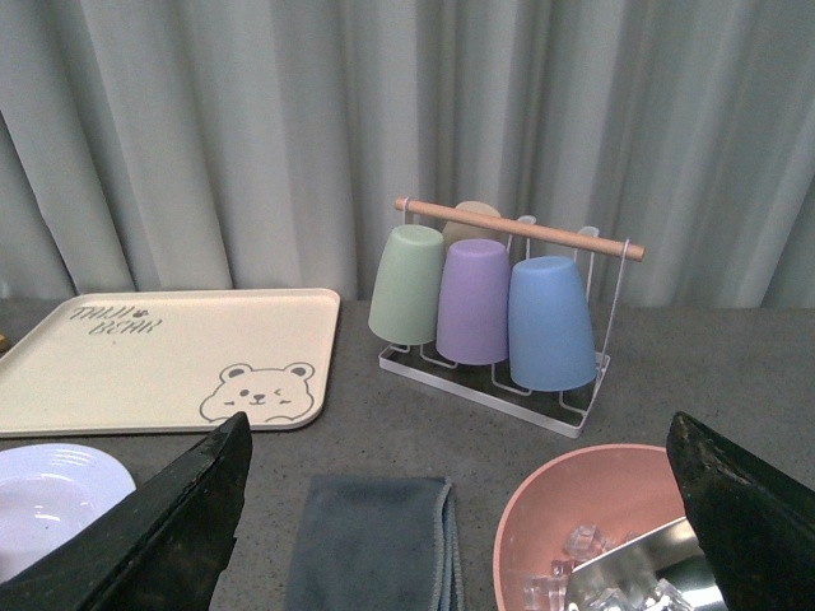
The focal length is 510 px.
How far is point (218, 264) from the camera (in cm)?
69.9
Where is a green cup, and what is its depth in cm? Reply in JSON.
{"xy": [403, 317], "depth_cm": 50.5}
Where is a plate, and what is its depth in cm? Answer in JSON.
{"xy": [57, 486], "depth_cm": 41.9}
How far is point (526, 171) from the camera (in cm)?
66.5
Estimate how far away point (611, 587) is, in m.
0.305
